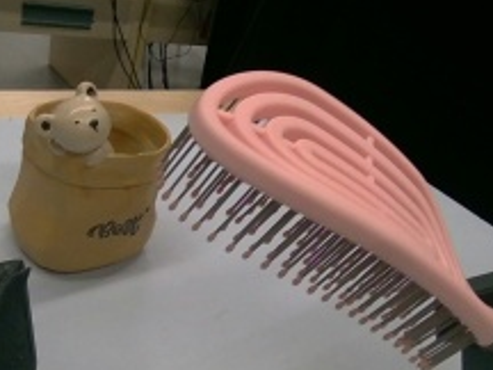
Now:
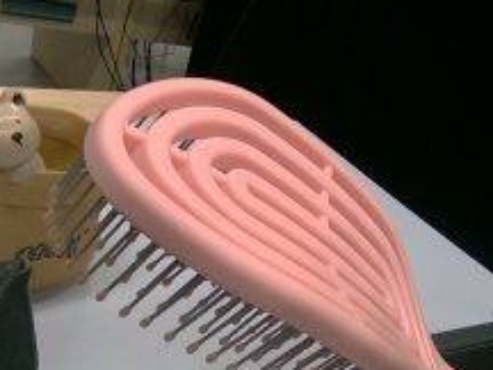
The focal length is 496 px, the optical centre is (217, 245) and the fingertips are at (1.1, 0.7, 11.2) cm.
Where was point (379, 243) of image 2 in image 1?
[415, 196]
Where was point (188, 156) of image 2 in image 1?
[265, 130]
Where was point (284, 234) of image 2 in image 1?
[345, 186]
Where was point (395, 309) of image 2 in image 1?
[434, 248]
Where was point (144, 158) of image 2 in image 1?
[237, 133]
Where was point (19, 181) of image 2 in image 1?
[93, 164]
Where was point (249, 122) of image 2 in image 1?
[305, 103]
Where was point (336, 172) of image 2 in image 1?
[376, 141]
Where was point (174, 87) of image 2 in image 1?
[247, 78]
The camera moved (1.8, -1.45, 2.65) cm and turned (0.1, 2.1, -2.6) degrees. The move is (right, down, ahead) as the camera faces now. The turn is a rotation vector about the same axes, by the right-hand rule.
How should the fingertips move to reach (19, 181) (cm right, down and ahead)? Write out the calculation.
In image 1: (93, 164)
Lens distortion: small
With the camera's turn undone = (93, 164) rotated by (-0.1, -2.1, 2.6) degrees = (77, 158)
Shift in x = 77 - 19 = 58 px
Pixels from centre = 77 - 217 = -140 px
Depth = (focal length * move right - pixels from centre * move ahead) / shift = (496 * 1.8 - (-140) * 2.65) / 58 = (892.8 - (-371)) / 58 = 1263.8 / 58 = 21.8 cm
Right of the camera = (x - centre x) * depth / focal length = (19 - 217) * 21.8 / 496 = -8.7 cm
Down from the camera = (y - centre y) * depth / focal length = (181 - 245) * 21.8 / 496 = -2.8 cm
From the fingertips = (right, down, depth) - fingertips = (-8.7, -2.8, 21.8) - (1.1, 0.7, 11.2) = (-9.8, -3.5, 10.6) cm
Between the fingers? no
